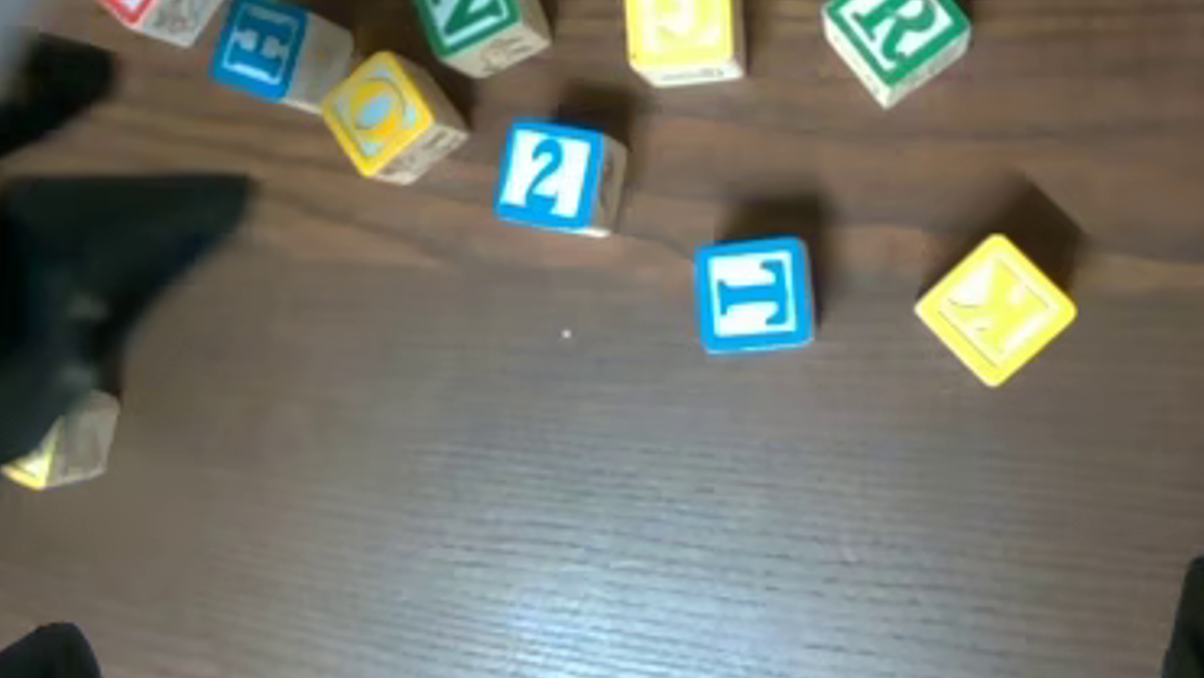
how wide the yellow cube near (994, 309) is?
3.0 centimeters
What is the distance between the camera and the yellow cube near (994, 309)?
27.9 centimeters
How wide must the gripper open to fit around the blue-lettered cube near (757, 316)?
3.2 centimeters
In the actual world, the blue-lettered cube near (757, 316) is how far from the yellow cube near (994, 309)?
6.3 centimeters
